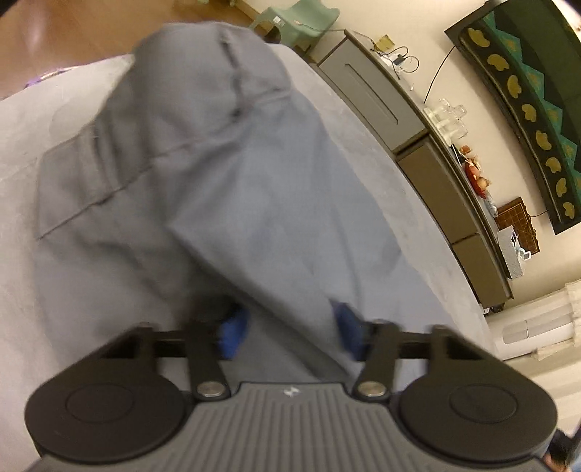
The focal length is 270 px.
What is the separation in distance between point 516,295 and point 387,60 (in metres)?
1.97

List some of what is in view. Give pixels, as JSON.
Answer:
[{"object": "dark wall hanging", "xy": [526, 90]}, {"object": "grey garment", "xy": [203, 174]}, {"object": "pale grey cover", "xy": [43, 120]}]

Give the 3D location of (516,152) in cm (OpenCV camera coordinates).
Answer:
(138.7, -58.1, 116.9)

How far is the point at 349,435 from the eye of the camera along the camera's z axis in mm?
48

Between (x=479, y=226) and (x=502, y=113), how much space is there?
72.4 centimetres

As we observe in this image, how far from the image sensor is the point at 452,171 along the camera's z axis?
3.915 ft

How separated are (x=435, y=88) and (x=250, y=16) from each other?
1404 mm

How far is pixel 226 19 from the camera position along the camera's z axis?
1.28 metres

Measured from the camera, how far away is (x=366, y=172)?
381mm

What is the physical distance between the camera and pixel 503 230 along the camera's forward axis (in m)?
1.27

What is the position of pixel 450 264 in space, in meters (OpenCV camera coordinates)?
(0.316, 0.037, 0.478)

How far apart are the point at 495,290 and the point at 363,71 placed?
1505 millimetres

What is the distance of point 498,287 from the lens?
4.357ft

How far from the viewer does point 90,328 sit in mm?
118

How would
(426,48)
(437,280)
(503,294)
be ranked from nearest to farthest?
1. (437,280)
2. (426,48)
3. (503,294)

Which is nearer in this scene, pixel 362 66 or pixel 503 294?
pixel 362 66

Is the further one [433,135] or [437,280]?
[433,135]

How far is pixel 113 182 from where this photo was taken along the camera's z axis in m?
0.12
